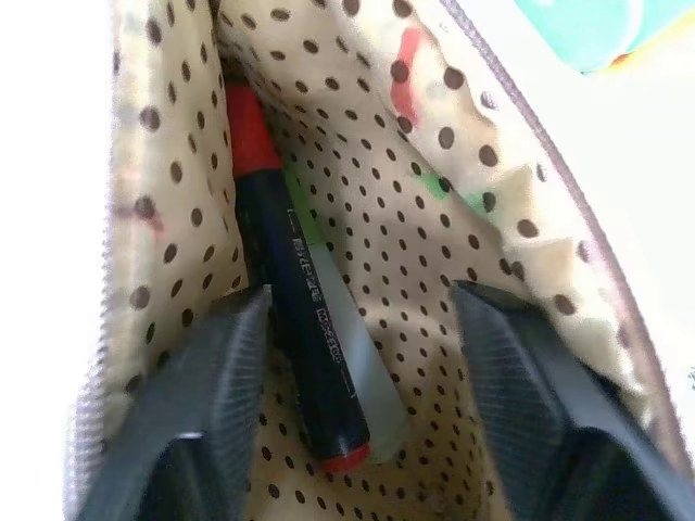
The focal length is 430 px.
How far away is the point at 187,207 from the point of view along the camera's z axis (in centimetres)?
7.7

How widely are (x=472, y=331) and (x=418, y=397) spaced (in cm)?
7.8

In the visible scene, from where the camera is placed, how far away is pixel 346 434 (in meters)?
0.134

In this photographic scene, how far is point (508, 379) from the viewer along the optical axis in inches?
2.91

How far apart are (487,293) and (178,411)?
6.4cm

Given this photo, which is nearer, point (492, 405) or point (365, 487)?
point (492, 405)

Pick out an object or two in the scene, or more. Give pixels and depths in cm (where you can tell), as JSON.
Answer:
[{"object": "paler pen", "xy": [368, 375]}, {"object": "marker", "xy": [299, 326], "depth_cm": 13.7}]

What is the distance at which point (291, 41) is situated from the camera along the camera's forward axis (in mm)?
97

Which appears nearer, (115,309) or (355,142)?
(115,309)

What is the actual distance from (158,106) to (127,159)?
10 mm

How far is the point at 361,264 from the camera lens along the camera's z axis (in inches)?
6.34

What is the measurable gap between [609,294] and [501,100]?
35mm

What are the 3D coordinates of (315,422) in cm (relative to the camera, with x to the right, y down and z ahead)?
(-0.8, 5.1, 13.5)

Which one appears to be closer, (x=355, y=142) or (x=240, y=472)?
(x=240, y=472)

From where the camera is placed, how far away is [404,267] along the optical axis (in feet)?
0.478

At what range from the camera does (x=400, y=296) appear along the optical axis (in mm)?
154

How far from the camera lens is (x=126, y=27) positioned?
6.6 centimetres

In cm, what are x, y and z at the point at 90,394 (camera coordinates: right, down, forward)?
(-3.7, 2.0, 6.3)
